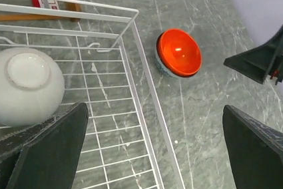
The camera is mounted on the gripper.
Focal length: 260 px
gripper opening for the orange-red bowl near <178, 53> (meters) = 0.115
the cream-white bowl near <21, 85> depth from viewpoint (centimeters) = 32.8
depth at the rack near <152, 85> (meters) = 0.495
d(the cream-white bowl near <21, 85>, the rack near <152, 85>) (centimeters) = 23.4
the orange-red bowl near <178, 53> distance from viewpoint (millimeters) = 617
